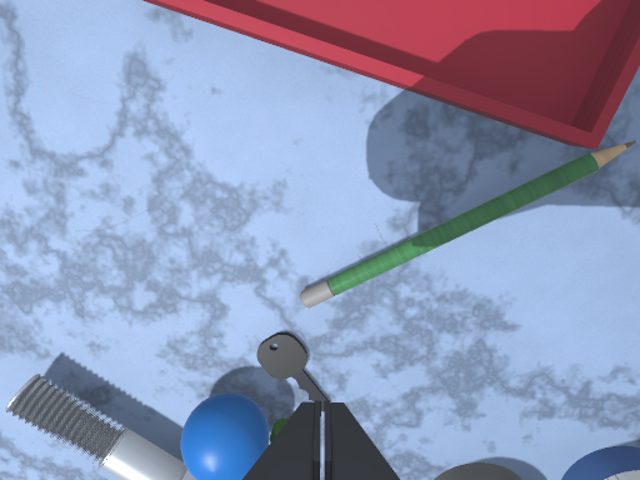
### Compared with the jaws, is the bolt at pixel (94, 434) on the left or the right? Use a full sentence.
Measured against the claw, the bolt at pixel (94, 434) lies left.

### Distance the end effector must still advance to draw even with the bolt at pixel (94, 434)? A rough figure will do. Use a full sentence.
In the gripper's forward direction, the gap from the tips to the bolt at pixel (94, 434) measures 8 cm.

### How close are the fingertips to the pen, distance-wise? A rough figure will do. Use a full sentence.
The straight-line distance between the gripper tips and the pen is 10 cm.

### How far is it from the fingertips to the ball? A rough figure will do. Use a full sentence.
The ball lies roughly 9 cm from the fingertips.

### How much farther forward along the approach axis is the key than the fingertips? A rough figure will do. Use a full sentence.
Projected onto the approach axis, the distance from the fingertips to the key comes to 9 cm.

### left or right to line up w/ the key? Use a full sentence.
To bring the tool in line with the key, nudge it left.

